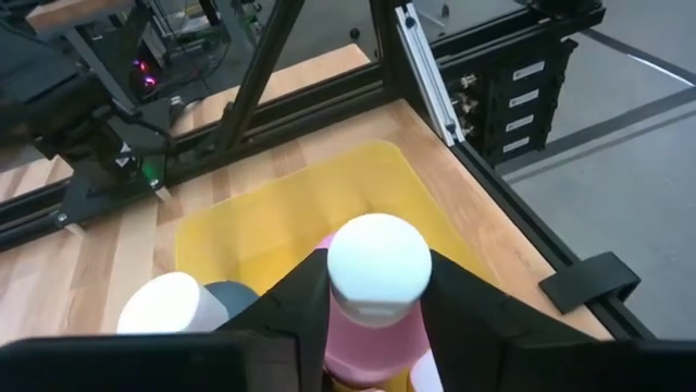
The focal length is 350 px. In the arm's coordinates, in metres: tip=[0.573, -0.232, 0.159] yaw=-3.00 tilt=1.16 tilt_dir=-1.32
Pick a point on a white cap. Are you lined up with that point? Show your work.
White cap: at (378, 256)
Spot straight below the gripper: (382, 261)
Error right in the picture ≈ 0.002 m
Error up in the picture ≈ -0.009 m
Picture right, in the arm's axes = (cos(yaw), sin(yaw)) = (cos(-3.00), sin(-3.00)) = (-0.990, -0.141)
Picture up, in the arm's axes = (-sin(yaw), cos(yaw)) = (0.141, -0.990)
Move = error right * picture right + error up * picture up = 0.002 * (-0.990, -0.141) + (-0.009) * (0.141, -0.990) = (-0.003, 0.009) m
Goal = tip + move = (0.573, -0.232) + (-0.003, 0.009) = (0.570, -0.223) m
Length of the move = sqrt((-0.003)^2 + 0.009^2) = 0.009 m
Lined up (within 0.02 m)? 0.009 < 0.02, so yes
